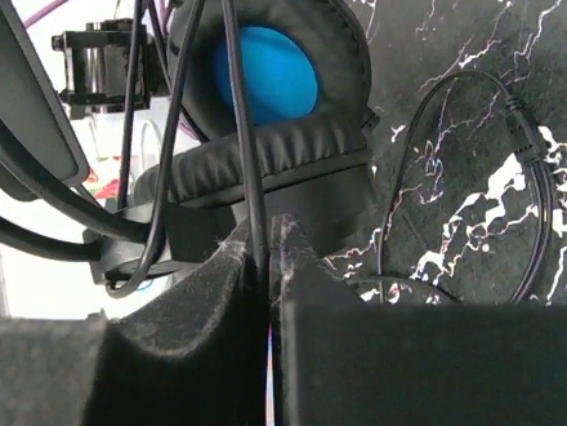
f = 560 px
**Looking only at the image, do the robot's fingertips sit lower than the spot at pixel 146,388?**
no

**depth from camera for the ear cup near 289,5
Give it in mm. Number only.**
247

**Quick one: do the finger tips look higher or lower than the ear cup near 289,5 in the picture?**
lower

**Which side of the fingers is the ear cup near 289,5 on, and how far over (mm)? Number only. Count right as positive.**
7

